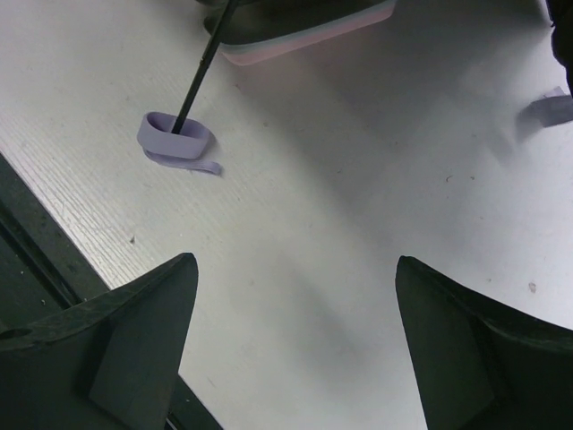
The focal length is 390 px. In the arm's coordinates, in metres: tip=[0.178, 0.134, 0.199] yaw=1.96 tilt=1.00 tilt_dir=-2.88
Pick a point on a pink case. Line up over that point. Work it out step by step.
Pink case: pixel (311, 31)
Going straight down, the gripper lands at: (253, 261)
Gap right in the picture ≈ 0.042 m
Gap up in the picture ≈ 0.192 m
Picture right, in the arm's axes = (cos(yaw), sin(yaw)) = (cos(1.96), sin(1.96)) = (-0.379, 0.925)
Picture up, in the arm's axes = (-sin(yaw), cos(yaw)) = (-0.925, -0.379)
Move = gap right × picture right + gap up × picture up = 0.042 × (-0.379, 0.925) + 0.192 × (-0.925, -0.379) = (-0.194, -0.034) m
New position = tip + move = (0.178, 0.134) + (-0.194, -0.034) = (-0.016, 0.100) m
Length of the move = √((-0.194)² + (-0.034)²) = 0.197 m
Lined up already (within 0.02 m)? 0.197 ≥ 0.02, so no
